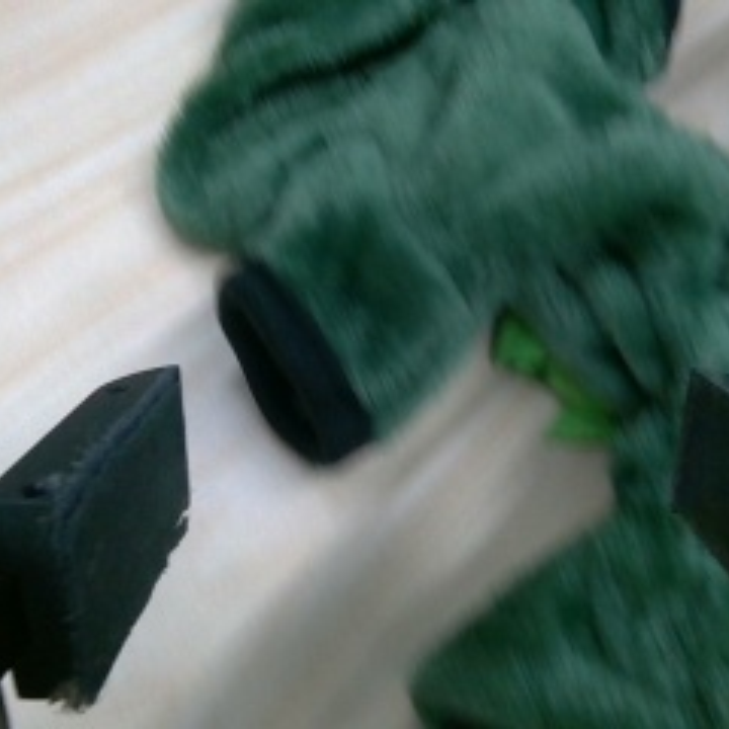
> Figure out the length of the dark ribbed cuff seen at x=317, y=417. Use millimeters. Leave out the unit.
47
> Camera-to-dark ribbed cuff seen at x=317, y=417 range? Use millimeters. Leave out the unit.
141
> Quick one: depth of the plush? Use millimeters. Leave out the unit.
160
